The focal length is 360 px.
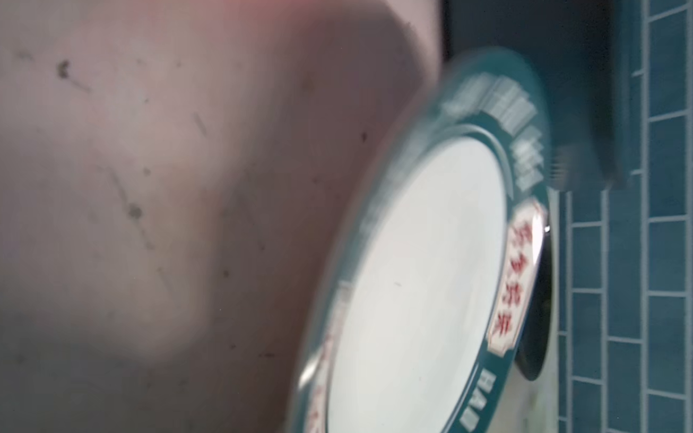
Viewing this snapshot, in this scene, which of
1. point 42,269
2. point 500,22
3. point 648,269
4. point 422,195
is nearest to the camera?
point 42,269

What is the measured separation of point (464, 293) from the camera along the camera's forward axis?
187 mm

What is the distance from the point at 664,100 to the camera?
0.570m

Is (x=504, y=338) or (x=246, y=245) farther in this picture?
(x=504, y=338)

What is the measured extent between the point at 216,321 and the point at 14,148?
2.04 inches

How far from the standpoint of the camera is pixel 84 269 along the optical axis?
6.2 cm

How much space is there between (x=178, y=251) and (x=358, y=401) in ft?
0.266

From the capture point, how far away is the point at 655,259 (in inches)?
21.76

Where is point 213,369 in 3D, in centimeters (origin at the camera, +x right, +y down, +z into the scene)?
(-3.3, 3.6, 8.2)

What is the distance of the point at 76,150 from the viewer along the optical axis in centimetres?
6.3

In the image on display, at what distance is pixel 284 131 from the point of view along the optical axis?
107mm

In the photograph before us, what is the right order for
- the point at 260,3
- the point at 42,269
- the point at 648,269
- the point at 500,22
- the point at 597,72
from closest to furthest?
the point at 42,269 → the point at 260,3 → the point at 597,72 → the point at 500,22 → the point at 648,269

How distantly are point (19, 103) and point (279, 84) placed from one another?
0.064 meters

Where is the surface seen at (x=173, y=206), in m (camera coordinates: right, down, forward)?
(-0.040, -0.002, 0.077)

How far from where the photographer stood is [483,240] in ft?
0.623

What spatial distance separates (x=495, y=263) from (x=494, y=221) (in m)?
0.027

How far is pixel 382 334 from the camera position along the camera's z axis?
0.425ft

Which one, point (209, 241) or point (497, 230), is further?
point (497, 230)

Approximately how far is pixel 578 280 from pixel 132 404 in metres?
0.667

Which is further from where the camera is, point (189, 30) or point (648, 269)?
point (648, 269)

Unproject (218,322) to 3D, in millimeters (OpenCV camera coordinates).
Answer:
(-33, 25, 84)

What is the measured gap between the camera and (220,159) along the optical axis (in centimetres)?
8.8
